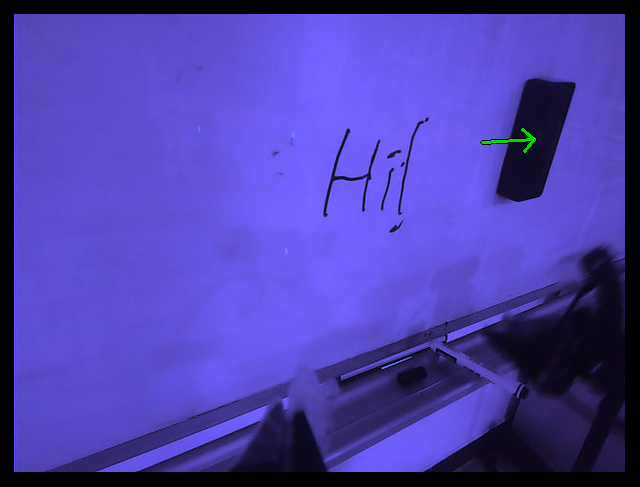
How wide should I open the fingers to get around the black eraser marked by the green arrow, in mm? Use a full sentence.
The span of the black eraser marked by the green arrow from edge to edge is 53 mm.
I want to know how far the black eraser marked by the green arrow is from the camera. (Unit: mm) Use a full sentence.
The depth of the black eraser marked by the green arrow is 457 mm.
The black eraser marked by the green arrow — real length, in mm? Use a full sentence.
At its longest, the black eraser marked by the green arrow measures roughly 127 mm.
